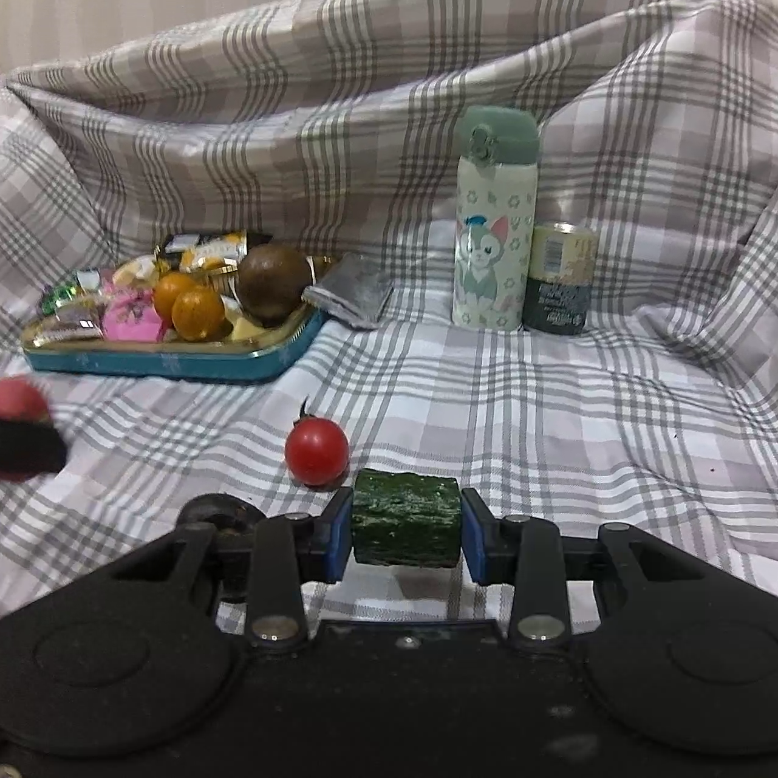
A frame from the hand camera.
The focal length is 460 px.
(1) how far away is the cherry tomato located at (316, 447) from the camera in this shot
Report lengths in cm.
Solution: 21.8
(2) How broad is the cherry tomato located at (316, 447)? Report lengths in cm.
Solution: 3.3
